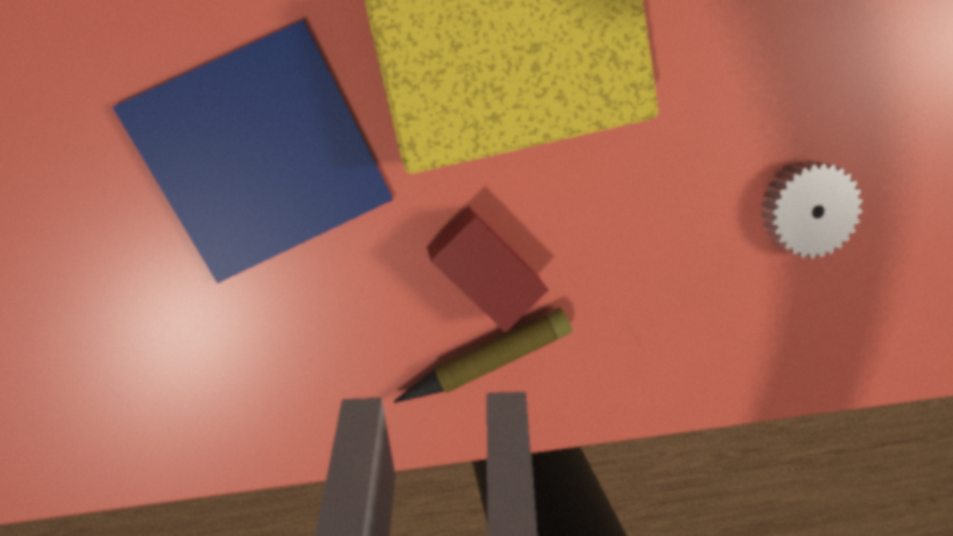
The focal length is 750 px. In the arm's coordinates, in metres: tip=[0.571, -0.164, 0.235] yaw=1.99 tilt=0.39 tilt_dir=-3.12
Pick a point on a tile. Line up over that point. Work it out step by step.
Tile: pixel (256, 152)
Going straight down, the gripper lands at: (391, 166)
Offset right in the image ≈ -0.058 m
Offset up in the image ≈ 0.012 m
Image right, in the arm's axes = (cos(yaw), sin(yaw)) = (cos(1.99), sin(1.99)) = (-0.407, 0.913)
Image up, in the arm's axes = (-sin(yaw), cos(yaw)) = (-0.913, -0.407)
Move = offset right × image right + offset up × image up = -0.058 × (-0.407, 0.913) + 0.012 × (-0.913, -0.407) = (0.013, -0.058) m
New position = tip + move = (0.571, -0.164) + (0.013, -0.058) = (0.584, -0.222) m
Distance to move = √(0.013² + (-0.058)²) = 0.059 m
Lined up to begin with (within 0.02 m)? 0.059 ≥ 0.02, so no
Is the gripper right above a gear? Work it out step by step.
Gear: pixel (811, 208)
Going straight down, the gripper lands at: (391, 166)
Offset right in the image ≈ 0.202 m
Offset up in the image ≈ -0.032 m
Image right, in the arm's axes = (cos(yaw), sin(yaw)) = (cos(1.99), sin(1.99)) = (-0.407, 0.913)
Image up, in the arm's axes = (-sin(yaw), cos(yaw)) = (-0.913, -0.407)
Move = offset right × image right + offset up × image up = 0.202 × (-0.407, 0.913) + (-0.032) × (-0.913, -0.407) = (-0.053, 0.197) m
New position = tip + move = (0.571, -0.164) + (-0.053, 0.197) = (0.518, 0.033) m
Distance to move = √((-0.053)² + 0.197²) = 0.204 m
Lined up (within 0.02 m)? 0.204 ≥ 0.02, so no
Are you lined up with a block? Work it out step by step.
Block: pixel (486, 270)
Going straight down, the gripper lands at: (391, 166)
Offset right in the image ≈ 0.038 m
Offset up in the image ≈ -0.045 m
Image right, in the arm's axes = (cos(yaw), sin(yaw)) = (cos(1.99), sin(1.99)) = (-0.407, 0.913)
Image up, in the arm's axes = (-sin(yaw), cos(yaw)) = (-0.913, -0.407)
Move = offset right × image right + offset up × image up = 0.038 × (-0.407, 0.913) + (-0.045) × (-0.913, -0.407) = (0.026, 0.053) m
New position = tip + move = (0.571, -0.164) + (0.026, 0.053) = (0.597, -0.111) m
Distance to move = √(0.026² + 0.053²) = 0.059 m
Lined up (within 0.02 m)? 0.059 ≥ 0.02, so no
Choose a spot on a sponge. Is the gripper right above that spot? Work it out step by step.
Sponge: pixel (514, 56)
Going straight down, the gripper lands at: (391, 166)
Offset right in the image ≈ 0.053 m
Offset up in the image ≈ 0.048 m
Image right, in the arm's axes = (cos(yaw), sin(yaw)) = (cos(1.99), sin(1.99)) = (-0.407, 0.913)
Image up, in the arm's axes = (-sin(yaw), cos(yaw)) = (-0.913, -0.407)
Move = offset right × image right + offset up × image up = 0.053 × (-0.407, 0.913) + 0.048 × (-0.913, -0.407) = (-0.065, 0.029) m
New position = tip + move = (0.571, -0.164) + (-0.065, 0.029) = (0.506, -0.135) m
Distance to move = √((-0.065)² + 0.029²) = 0.071 m
Lined up (within 0.02 m)? 0.071 ≥ 0.02, so no
